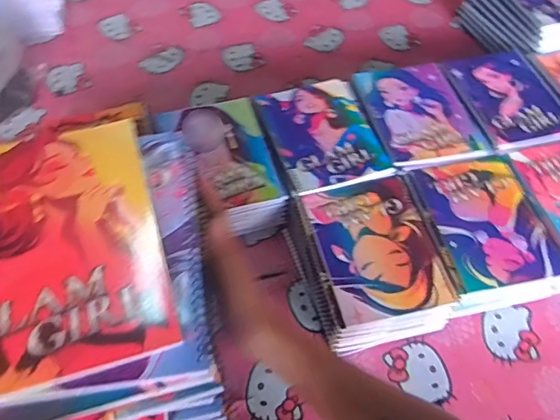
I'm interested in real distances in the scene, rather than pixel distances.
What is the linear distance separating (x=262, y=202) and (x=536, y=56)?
0.589 metres

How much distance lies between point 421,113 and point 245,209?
330 millimetres

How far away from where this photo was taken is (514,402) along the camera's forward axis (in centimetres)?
64.4

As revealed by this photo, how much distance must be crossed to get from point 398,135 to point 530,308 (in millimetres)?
308

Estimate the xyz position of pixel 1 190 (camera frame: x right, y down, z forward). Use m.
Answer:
(-0.204, -0.014, 0.371)

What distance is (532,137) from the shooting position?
2.626ft

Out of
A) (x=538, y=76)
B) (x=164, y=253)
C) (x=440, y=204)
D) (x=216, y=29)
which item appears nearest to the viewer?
(x=164, y=253)

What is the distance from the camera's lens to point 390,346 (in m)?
0.679

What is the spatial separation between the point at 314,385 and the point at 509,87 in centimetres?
65.1

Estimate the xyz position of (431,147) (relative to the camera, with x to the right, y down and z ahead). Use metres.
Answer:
(0.228, -0.094, 0.765)

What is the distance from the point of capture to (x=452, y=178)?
744 mm

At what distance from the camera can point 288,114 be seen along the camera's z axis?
30.88 inches

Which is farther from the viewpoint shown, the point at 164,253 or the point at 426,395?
the point at 426,395

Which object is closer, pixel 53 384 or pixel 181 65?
pixel 53 384

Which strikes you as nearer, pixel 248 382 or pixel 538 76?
pixel 248 382

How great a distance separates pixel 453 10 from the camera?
42.99 inches

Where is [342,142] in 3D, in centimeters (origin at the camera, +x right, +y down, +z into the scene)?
(9.4, -10.2, 76.1)

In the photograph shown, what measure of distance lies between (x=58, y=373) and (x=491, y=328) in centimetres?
57.7

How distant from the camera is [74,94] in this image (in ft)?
2.952

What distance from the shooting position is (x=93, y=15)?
3.399ft

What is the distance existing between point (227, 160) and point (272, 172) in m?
0.067

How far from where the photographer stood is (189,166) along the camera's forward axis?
40.2 cm

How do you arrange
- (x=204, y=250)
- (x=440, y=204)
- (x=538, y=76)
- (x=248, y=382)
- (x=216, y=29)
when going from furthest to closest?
(x=216, y=29) → (x=538, y=76) → (x=440, y=204) → (x=248, y=382) → (x=204, y=250)
